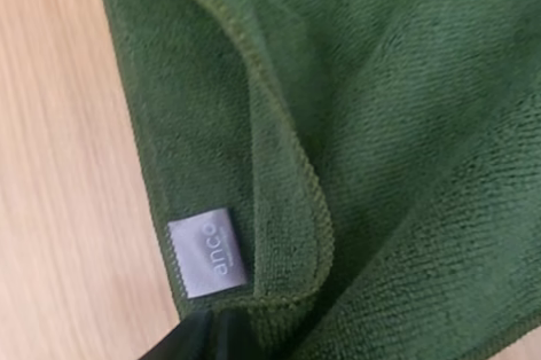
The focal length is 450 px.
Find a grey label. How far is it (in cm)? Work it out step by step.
Pixel: (208, 252)
Edge pixels: (196, 214), (218, 291)
Size in the image = √((218 − 196)² + (291 − 214)²) = 80 px
Physical size ≈ 3.2 cm
Depth = focal length × physical size / size in the image = 450 × 3.2 / 80 = 18.0 cm
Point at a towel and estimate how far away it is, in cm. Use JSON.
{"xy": [408, 117], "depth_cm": 19.1}
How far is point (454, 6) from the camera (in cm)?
19.5
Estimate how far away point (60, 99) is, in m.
0.185
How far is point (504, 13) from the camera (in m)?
0.197
